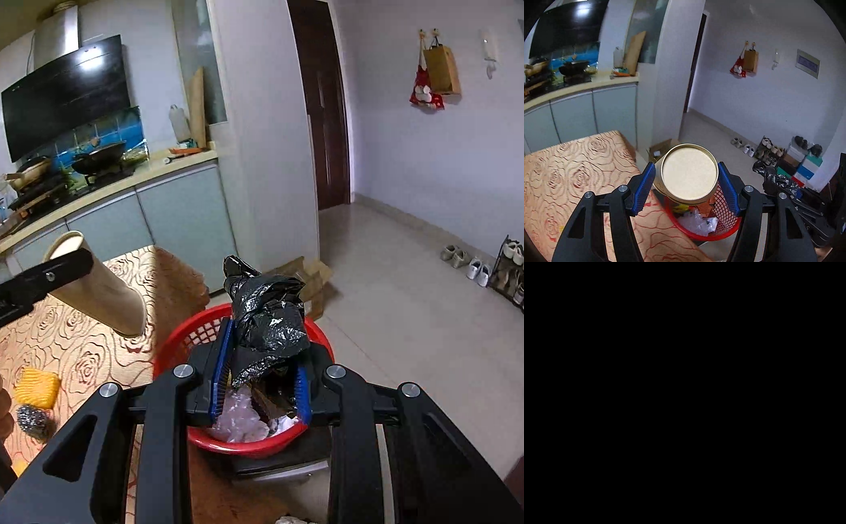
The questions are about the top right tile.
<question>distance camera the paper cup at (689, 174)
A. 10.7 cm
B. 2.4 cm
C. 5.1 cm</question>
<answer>A</answer>
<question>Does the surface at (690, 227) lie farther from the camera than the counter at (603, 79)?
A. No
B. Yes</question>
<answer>A</answer>
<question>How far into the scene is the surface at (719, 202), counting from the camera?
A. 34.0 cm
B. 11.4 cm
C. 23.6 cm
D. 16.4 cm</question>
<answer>A</answer>
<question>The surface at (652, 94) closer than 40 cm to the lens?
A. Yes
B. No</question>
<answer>B</answer>
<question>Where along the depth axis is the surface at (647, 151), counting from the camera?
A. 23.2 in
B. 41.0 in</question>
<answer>B</answer>
